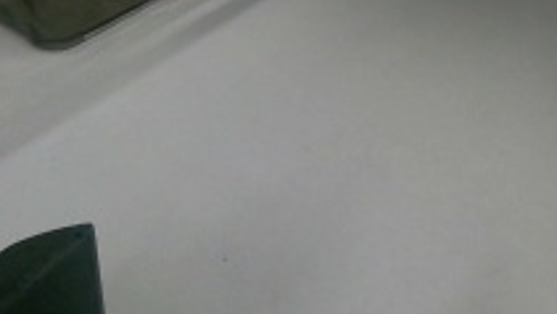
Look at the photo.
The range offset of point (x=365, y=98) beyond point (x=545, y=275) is 0.05 m.
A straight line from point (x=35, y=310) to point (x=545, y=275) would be 0.15 m long.
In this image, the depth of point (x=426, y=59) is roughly 0.24 m.
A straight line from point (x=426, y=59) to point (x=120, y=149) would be 0.13 m long.
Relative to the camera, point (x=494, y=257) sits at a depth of 0.17 m.
